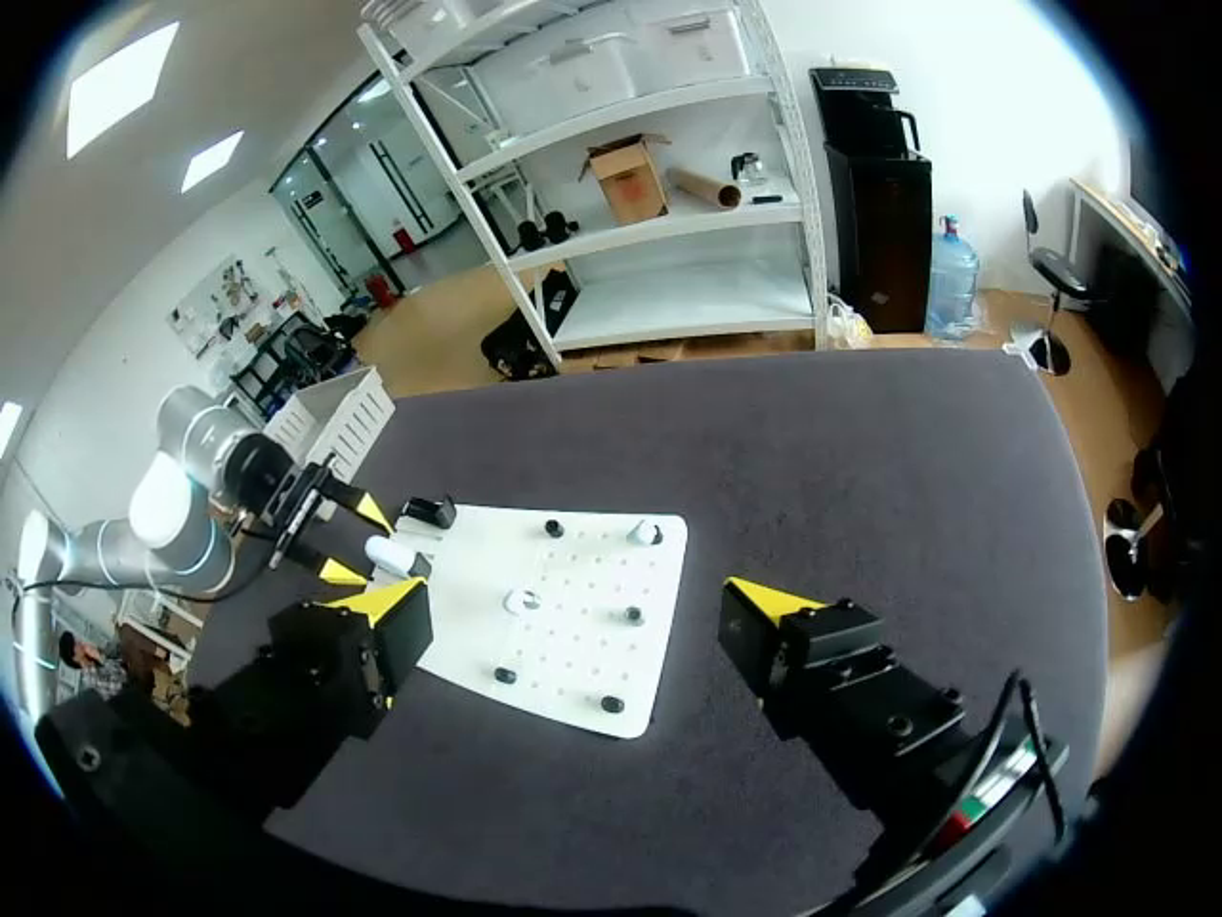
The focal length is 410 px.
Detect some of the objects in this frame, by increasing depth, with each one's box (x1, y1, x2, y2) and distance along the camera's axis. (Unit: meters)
white pegboard: [393, 506, 687, 739]; 0.266 m
white plastic peg: [504, 588, 542, 615]; 0.277 m
white plastic peg: [628, 520, 663, 546]; 0.284 m
white plastic peg: [365, 537, 416, 579]; 0.302 m
white plastic basket: [263, 367, 395, 481]; 0.496 m
cardboard box: [579, 134, 668, 225]; 1.026 m
brown cardboard tube: [666, 168, 741, 210]; 1.050 m
white metal shelf: [510, 180, 802, 271]; 1.104 m
white metal shelf: [554, 262, 813, 352]; 1.544 m

